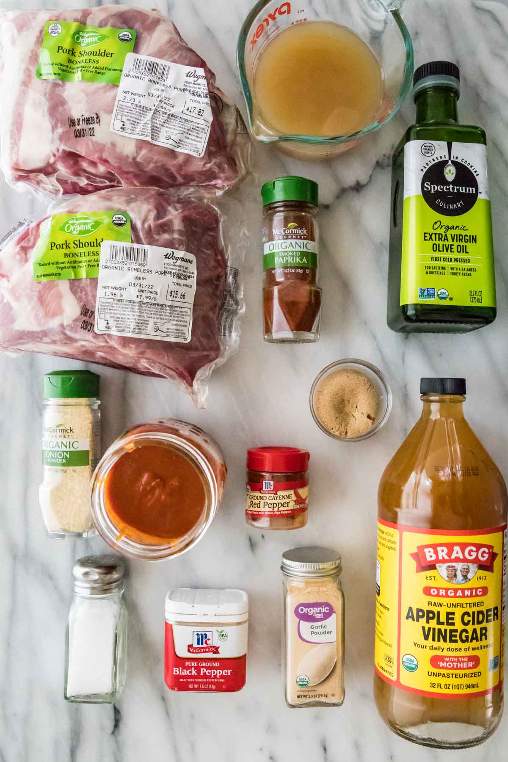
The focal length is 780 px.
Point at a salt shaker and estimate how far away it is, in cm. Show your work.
Pixel: (96, 632)
Opposite edges: (91, 702), (100, 556)
Apparent size = sqrt((100 - 91)^2 + (702 - 556)^2) = 146 px
Real size: about 10.1 cm
Depth = focal length * real size / apparent size = 780 * 10.1 / 146 = 54.0 cm
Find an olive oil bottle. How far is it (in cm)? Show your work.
Pixel: (439, 216)
Opposite edges: (439, 61), (442, 331)
Apparent size = sqrt((442 - 439)^2 + (331 - 61)^2) = 270 px
Real size: about 17.9 cm
Depth = focal length * real size / apparent size = 780 * 17.9 / 270 = 51.7 cm
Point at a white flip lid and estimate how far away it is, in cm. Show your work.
Pixel: (206, 605)
Opposite edges: (166, 603), (248, 606)
Apparent size = sqrt((248 - 166)^2 + (606 - 603)^2) = 82 px
Real size: about 5.6 cm
Depth = focal length * real size / apparent size = 780 * 5.6 / 82 = 53.3 cm
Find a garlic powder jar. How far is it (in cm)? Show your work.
Pixel: (312, 628)
Opposite edges: (310, 547), (314, 705)
Apparent size = sqrt((314 - 310)^2 + (705 - 547)^2) = 158 px
Real size: about 10.6 cm
Depth = focal length * real size / apparent size = 780 * 10.6 / 158 = 52.3 cm
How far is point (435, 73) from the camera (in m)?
0.525
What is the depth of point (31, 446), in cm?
57.1
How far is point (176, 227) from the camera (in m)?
0.509
